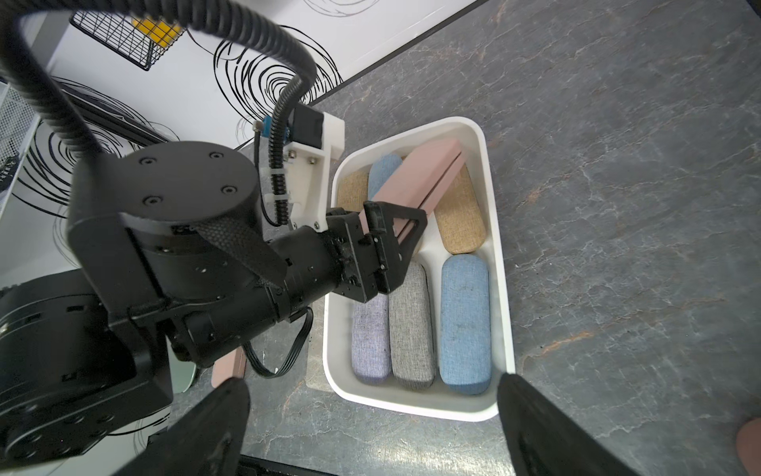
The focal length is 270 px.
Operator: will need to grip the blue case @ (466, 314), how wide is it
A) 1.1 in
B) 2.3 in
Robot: B)
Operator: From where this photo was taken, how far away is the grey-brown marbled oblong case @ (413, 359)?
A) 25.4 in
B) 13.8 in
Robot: B)
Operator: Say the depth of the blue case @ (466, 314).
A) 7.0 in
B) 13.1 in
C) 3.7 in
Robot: B)
